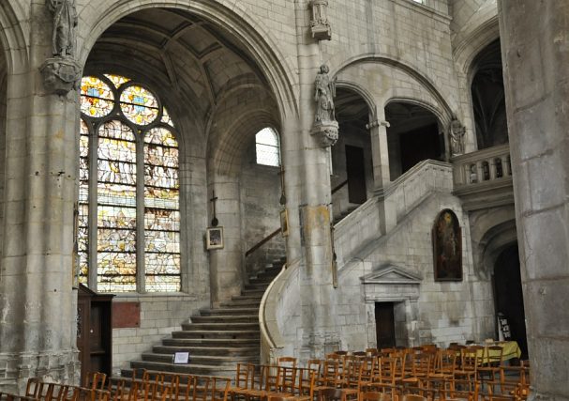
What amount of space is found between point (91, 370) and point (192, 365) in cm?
195

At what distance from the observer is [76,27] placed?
1084cm

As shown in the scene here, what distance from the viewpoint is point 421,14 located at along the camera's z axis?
19.0m

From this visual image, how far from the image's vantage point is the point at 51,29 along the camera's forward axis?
10828 mm

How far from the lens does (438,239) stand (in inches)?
663

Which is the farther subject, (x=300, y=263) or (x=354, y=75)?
(x=354, y=75)

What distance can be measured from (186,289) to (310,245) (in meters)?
4.41

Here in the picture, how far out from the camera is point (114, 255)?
1597 centimetres

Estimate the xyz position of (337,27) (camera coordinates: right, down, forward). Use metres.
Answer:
(1.30, -4.20, 16.27)

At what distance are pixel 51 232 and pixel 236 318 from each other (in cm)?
600

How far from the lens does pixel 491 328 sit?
58.2 feet

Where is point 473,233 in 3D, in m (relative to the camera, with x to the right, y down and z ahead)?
(5.10, 0.88, 17.97)

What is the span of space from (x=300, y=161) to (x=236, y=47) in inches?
123

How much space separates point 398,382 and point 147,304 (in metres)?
7.76

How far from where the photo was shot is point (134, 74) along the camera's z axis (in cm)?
1705

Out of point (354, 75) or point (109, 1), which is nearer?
point (109, 1)

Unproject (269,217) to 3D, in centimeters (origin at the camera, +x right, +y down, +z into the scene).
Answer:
(-42, 47, 1878)

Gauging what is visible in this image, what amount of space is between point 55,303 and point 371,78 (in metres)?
10.2

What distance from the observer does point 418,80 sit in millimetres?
18469

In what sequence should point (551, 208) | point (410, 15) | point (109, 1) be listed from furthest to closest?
1. point (410, 15)
2. point (109, 1)
3. point (551, 208)

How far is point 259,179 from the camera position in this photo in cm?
1873

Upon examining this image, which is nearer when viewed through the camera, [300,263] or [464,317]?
[300,263]

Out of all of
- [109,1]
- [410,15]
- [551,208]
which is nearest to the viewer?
[551,208]
